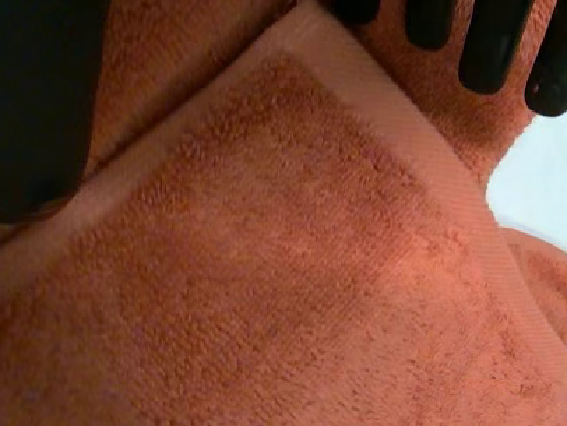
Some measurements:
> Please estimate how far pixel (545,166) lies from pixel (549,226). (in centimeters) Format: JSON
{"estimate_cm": 3.5}
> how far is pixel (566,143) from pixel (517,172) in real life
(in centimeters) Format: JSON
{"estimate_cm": 6.9}
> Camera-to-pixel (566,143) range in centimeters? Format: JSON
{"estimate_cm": 32.8}
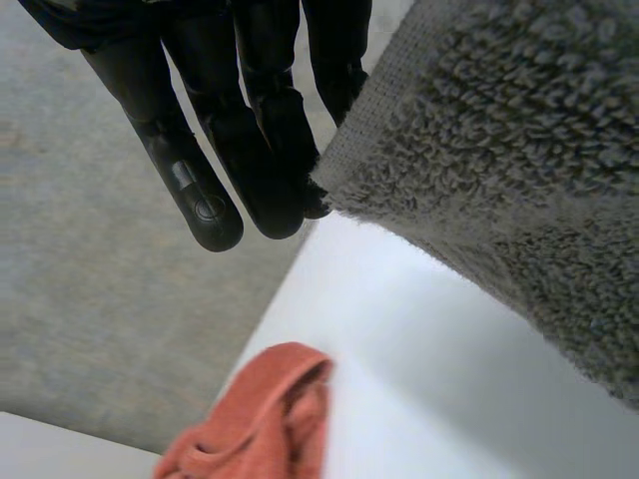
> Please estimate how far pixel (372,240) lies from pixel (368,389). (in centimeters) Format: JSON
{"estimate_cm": 18.0}
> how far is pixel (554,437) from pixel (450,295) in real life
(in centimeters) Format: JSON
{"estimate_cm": 12.7}
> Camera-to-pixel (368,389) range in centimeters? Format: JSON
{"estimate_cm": 34.1}
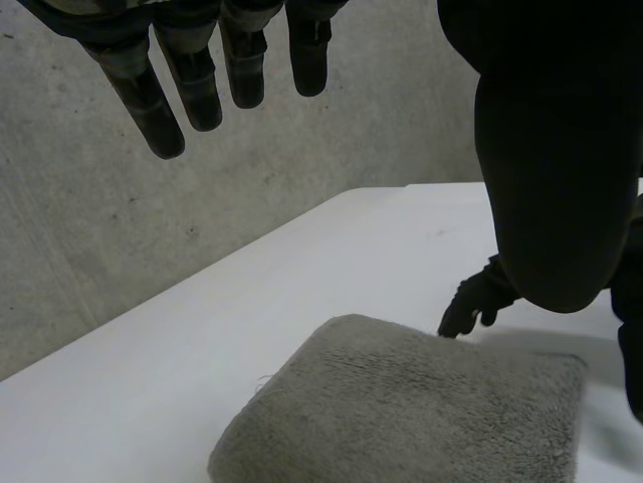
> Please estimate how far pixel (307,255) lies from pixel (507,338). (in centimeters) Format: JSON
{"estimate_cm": 37.4}
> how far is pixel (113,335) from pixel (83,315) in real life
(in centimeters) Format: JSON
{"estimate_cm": 7.5}
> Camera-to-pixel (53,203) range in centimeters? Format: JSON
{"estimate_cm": 57.8}
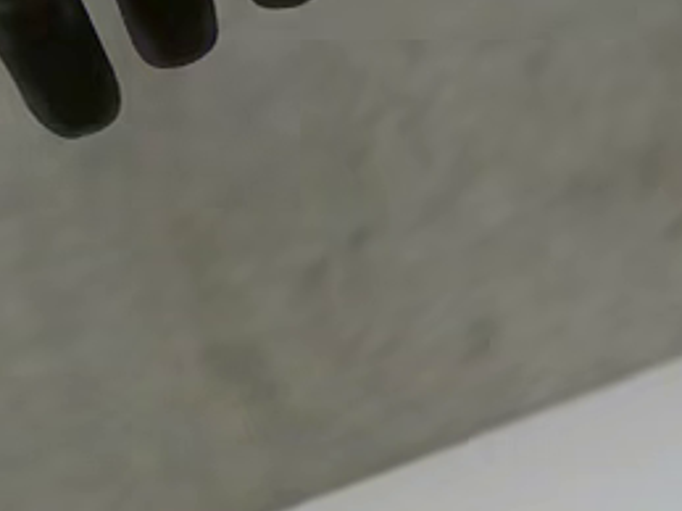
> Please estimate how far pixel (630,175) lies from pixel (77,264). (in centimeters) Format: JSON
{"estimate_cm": 42.9}
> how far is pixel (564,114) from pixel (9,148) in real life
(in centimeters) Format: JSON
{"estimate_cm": 39.9}
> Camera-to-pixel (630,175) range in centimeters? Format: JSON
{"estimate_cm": 82.0}
